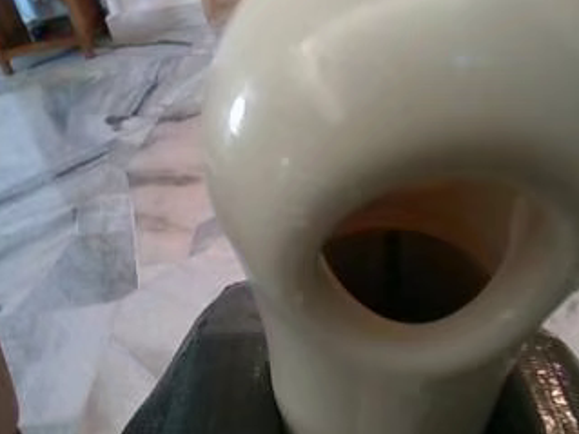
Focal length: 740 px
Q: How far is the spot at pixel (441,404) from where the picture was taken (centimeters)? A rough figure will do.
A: About 6cm.
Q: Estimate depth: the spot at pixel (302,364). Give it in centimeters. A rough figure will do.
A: About 6cm.
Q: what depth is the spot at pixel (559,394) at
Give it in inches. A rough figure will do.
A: About 3in.
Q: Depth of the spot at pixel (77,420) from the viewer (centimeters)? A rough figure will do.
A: About 117cm.
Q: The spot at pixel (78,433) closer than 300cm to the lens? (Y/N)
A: Y.
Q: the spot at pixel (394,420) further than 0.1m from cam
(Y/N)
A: N.
